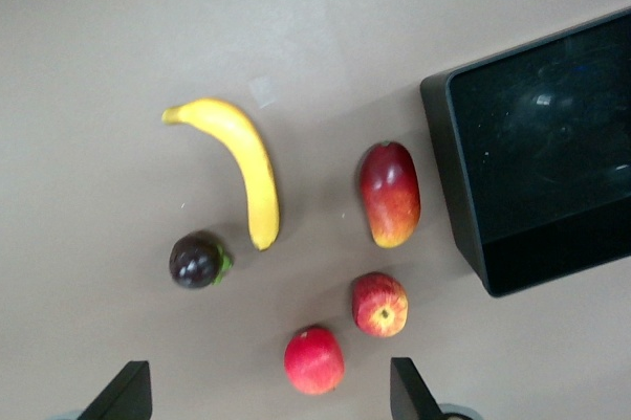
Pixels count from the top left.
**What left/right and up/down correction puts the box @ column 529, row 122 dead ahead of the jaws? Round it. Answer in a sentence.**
I'd say 11 in right and 6 in up.

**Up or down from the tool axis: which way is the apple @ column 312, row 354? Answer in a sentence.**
You'd move down.

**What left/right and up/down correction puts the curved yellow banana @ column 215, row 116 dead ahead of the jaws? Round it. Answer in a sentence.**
I'd say 3 in left and 6 in up.

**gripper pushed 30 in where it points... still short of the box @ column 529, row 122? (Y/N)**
N

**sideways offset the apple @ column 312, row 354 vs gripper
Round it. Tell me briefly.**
Best guess: 1 in right.

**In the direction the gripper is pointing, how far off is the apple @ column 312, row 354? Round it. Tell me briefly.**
12 in or so.

